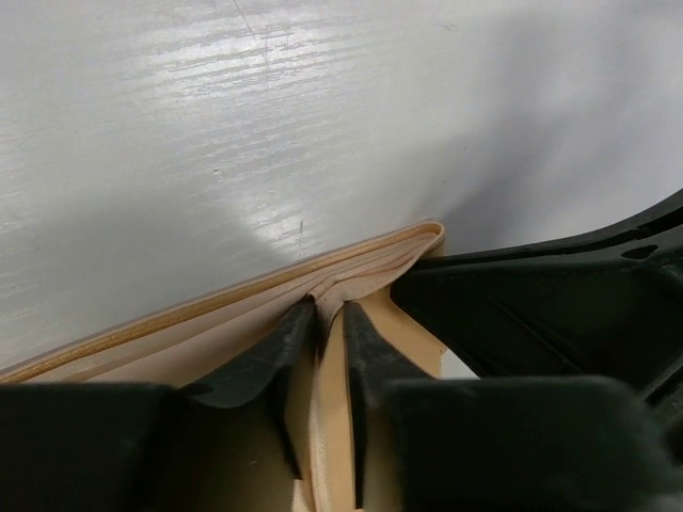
[request] What's the z-distance of the napkin at column 213, row 309 from the camera in metres?
[reply] 0.134
[request] Compute the depth of the point at column 646, row 24 in camera coordinates. Measure in metres.
[reply] 0.209
[request] Tell me the distance from the camera to the point at column 149, row 61. Measure in metres.
[reply] 0.104
[request] From where this photo was taken, how far away is the point at column 457, row 225 in metres?
[reply] 0.184
[request] Compute the depth of the point at column 171, row 496 in camera coordinates. Measure in metres.
[reply] 0.038
[request] Is the point at column 440, row 156 farther from the camera than the point at column 274, row 259?
[reply] Yes
